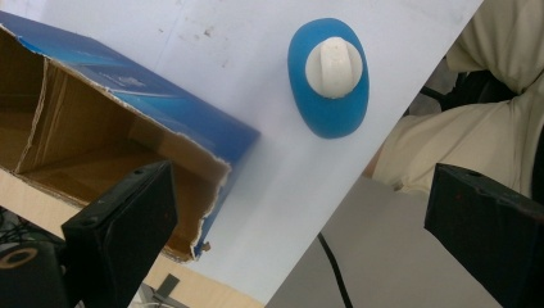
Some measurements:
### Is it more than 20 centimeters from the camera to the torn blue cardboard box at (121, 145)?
yep

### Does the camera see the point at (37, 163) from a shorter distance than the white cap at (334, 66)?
nope

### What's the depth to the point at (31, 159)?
21.9 centimeters

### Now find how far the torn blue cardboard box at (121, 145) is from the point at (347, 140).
28.5 centimeters

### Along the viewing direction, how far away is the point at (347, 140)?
36.3 centimeters

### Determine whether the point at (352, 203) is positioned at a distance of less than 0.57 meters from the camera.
nope

